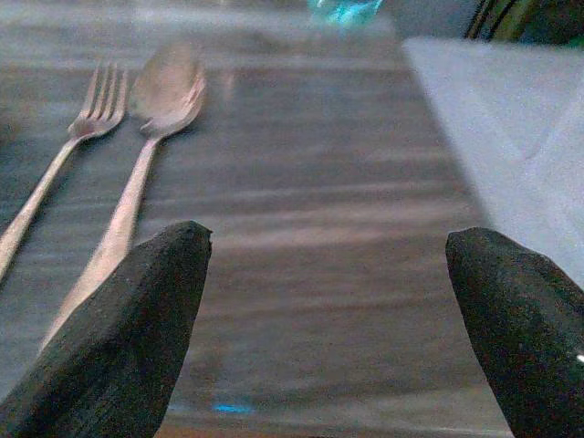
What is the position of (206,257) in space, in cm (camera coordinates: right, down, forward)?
(-2.3, 1.2, 9.8)

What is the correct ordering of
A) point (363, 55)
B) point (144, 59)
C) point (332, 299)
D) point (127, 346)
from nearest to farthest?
1. point (127, 346)
2. point (332, 299)
3. point (144, 59)
4. point (363, 55)

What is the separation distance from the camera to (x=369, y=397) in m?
0.109

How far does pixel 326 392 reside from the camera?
4.28 inches

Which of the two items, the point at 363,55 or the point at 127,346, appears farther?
the point at 363,55

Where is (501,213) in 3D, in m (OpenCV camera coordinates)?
(0.099, 0.000, 0.174)

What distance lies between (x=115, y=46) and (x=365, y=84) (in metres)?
0.178

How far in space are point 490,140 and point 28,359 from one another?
24.2 cm

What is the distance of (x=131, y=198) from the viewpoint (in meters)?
0.156

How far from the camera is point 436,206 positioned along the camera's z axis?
17.0cm

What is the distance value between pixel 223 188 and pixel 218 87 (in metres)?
0.093

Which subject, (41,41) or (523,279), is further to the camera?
(41,41)

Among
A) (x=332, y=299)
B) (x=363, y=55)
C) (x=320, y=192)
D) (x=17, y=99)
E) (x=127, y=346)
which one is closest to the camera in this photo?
(x=127, y=346)

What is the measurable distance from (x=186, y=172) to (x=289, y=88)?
0.331 feet

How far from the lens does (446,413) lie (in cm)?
10.6

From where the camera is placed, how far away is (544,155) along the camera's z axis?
0.213 metres

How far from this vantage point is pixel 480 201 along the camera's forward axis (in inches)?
6.99

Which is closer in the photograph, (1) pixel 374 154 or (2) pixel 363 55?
(1) pixel 374 154

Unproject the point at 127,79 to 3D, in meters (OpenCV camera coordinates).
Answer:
(-0.102, -0.082, 0.226)

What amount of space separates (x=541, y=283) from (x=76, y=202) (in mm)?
164

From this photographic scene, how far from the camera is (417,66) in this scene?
0.287m

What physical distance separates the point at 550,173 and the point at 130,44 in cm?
28.2

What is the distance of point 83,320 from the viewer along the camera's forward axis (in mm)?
61
